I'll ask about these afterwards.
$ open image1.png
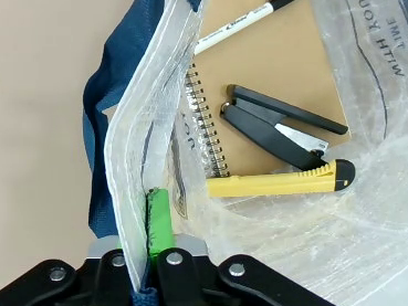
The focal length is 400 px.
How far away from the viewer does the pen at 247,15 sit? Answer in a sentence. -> By my estimate, the pen at 247,15 is 35.7 cm from the camera.
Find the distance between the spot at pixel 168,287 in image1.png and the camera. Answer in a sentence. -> Looking through the camera, the spot at pixel 168,287 in image1.png is about 10.1 cm away.
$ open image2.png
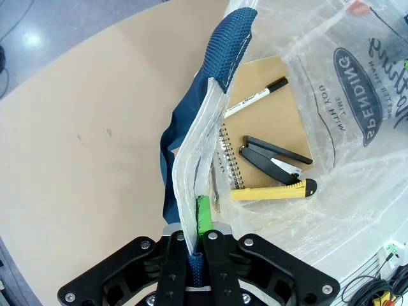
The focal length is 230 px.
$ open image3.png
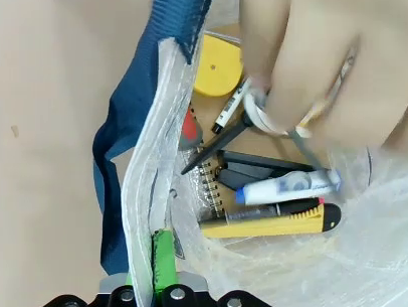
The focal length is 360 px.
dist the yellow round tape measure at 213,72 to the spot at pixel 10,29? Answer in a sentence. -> Between the yellow round tape measure at 213,72 and the spot at pixel 10,29, the distance is 23.2 cm.
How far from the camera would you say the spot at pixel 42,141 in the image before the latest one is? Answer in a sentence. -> From the lens, the spot at pixel 42,141 in the image before the latest one is about 36.3 cm away.
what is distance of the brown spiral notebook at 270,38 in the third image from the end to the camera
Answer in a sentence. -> The brown spiral notebook at 270,38 in the third image from the end sits 37.5 cm from the camera.
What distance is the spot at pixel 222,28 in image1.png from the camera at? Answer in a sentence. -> The camera is separated from the spot at pixel 222,28 in image1.png by 35.9 cm.
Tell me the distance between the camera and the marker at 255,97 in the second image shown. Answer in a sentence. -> The marker at 255,97 in the second image shown appears at a camera distance of 35.9 cm.
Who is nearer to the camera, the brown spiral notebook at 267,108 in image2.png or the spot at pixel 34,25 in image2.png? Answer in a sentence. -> Of the brown spiral notebook at 267,108 in image2.png and the spot at pixel 34,25 in image2.png, the lower depth value goes to the brown spiral notebook at 267,108 in image2.png.
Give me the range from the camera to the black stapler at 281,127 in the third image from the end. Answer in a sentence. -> The distance from the camera to the black stapler at 281,127 in the third image from the end is 36.2 cm.
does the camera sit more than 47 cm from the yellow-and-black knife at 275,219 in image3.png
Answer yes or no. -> No
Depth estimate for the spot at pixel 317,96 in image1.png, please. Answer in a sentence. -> By my estimate, the spot at pixel 317,96 in image1.png is 38.8 cm from the camera.
